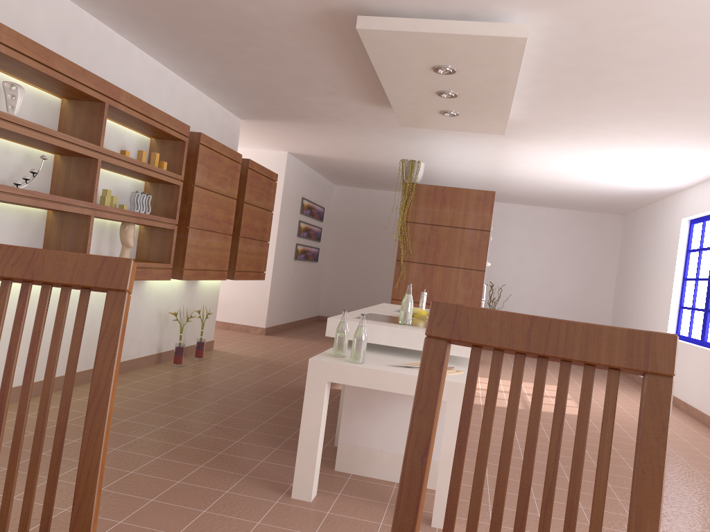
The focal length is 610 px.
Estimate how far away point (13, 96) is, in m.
3.11
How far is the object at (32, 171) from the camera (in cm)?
335.8
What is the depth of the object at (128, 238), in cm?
434.7
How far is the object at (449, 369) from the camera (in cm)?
297.5
